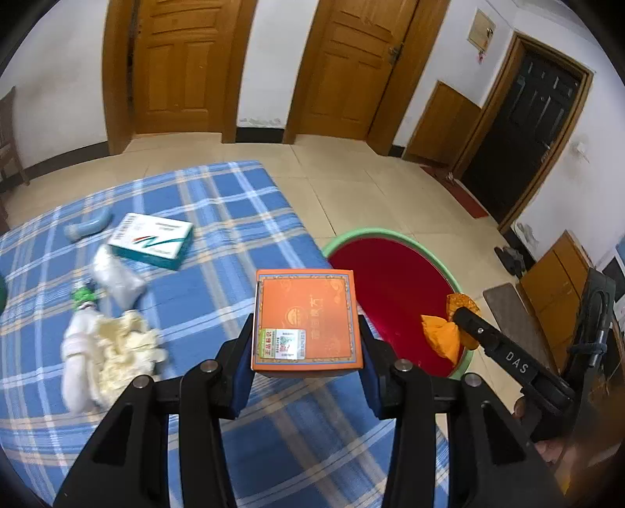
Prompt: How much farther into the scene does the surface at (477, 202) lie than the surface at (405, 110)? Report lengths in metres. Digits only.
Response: 0.40

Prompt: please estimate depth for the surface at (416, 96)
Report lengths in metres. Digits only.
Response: 1.52

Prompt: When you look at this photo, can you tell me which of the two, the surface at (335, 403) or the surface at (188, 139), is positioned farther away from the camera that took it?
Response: surface at (188, 139)

